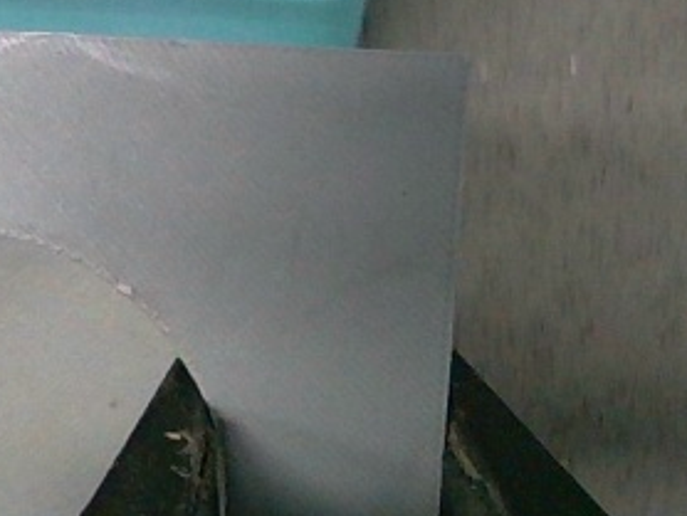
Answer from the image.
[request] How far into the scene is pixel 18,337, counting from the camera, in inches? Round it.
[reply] 4 inches.
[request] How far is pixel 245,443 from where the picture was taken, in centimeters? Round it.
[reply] 9 centimeters.
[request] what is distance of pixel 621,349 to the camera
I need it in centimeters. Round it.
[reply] 28 centimeters.
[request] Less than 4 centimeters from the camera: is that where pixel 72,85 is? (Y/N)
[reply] N.
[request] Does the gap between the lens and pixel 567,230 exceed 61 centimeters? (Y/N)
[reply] N.
